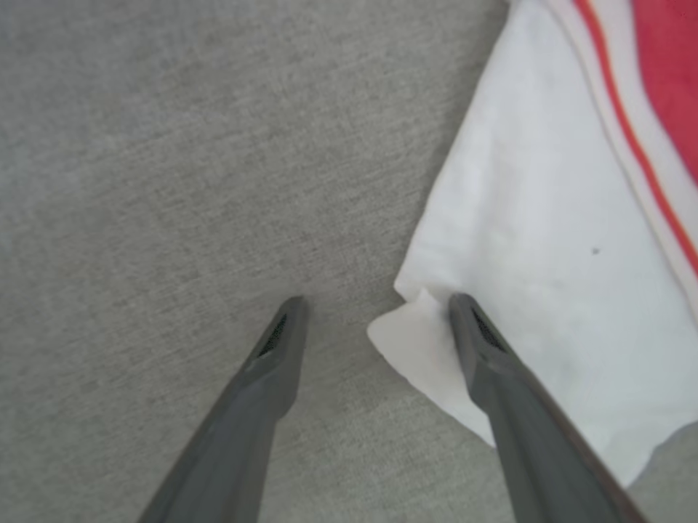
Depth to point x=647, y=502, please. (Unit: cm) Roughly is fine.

It's 12 centimeters away.

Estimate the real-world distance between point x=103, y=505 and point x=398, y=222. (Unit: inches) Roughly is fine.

Estimated: 5 inches.

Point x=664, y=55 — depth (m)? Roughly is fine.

About 0.09 meters from the camera.

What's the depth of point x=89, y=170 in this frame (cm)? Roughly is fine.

Its depth is about 10 centimeters.

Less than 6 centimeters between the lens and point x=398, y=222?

No

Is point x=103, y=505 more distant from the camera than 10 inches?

No

